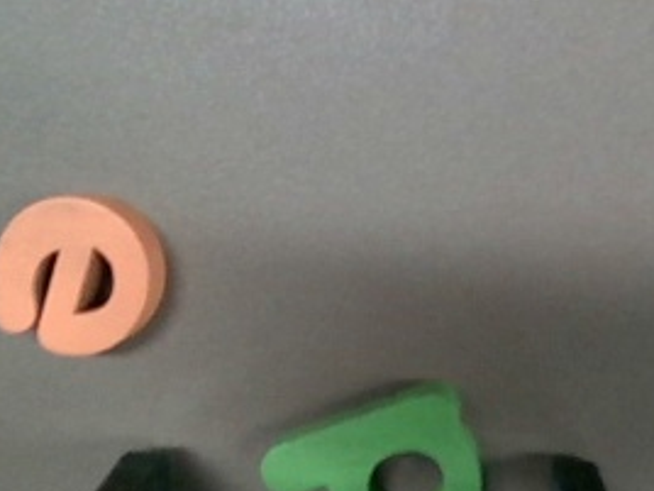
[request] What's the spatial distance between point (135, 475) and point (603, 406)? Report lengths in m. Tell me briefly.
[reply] Just about 0.074 m.
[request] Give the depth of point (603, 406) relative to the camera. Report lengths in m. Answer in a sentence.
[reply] It's roughly 0.151 m from the lens.
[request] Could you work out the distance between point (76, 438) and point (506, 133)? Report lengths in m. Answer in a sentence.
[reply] It's about 0.087 m.
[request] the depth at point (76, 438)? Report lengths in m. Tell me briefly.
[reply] Estimated at 0.166 m.
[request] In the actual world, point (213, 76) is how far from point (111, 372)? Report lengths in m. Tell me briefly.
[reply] About 0.052 m.
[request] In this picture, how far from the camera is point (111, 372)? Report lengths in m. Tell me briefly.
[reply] 0.163 m, roughly.
